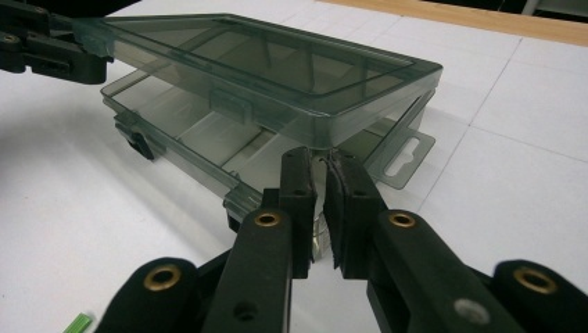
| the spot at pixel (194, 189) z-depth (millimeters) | 200 |
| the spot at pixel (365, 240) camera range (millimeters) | 74 |
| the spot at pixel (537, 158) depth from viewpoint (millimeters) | 187 |
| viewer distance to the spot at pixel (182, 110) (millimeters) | 222 |
